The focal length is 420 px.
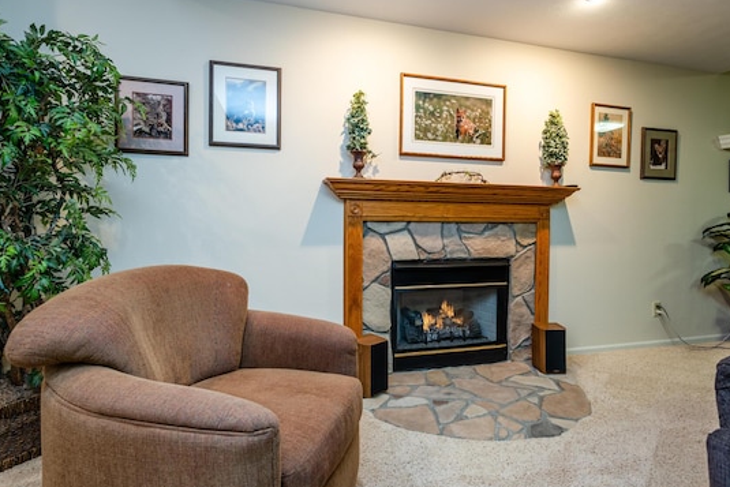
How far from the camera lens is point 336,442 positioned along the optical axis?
1233mm

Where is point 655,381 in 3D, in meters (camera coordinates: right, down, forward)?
(1.98, 0.94, 2.92)

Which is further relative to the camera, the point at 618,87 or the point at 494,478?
the point at 618,87

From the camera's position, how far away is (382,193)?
2836 mm

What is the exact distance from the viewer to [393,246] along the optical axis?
296 centimetres

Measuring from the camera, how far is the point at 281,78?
2.75m

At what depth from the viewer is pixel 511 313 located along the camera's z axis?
128 inches

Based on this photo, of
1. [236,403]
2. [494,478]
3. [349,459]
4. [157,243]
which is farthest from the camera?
[157,243]

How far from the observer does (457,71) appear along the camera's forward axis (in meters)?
3.15

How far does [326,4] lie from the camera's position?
8.96ft

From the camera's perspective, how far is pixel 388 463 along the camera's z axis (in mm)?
1861

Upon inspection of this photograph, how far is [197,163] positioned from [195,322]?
54.2 inches

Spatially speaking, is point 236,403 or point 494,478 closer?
point 236,403

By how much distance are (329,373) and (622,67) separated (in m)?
3.58

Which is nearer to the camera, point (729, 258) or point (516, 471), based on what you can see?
point (516, 471)

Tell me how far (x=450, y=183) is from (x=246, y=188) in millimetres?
1371

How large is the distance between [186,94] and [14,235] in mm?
1271

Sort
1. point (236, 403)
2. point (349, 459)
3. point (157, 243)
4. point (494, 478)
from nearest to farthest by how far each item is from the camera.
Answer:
point (236, 403) < point (349, 459) < point (494, 478) < point (157, 243)

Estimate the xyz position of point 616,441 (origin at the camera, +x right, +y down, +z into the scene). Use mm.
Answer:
(1230, 973, 2088)

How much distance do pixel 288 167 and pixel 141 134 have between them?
2.93ft

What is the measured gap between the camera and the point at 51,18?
234 cm

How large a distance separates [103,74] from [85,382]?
1567mm

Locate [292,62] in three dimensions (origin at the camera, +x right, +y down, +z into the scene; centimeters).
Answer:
(-48, -118, 277)
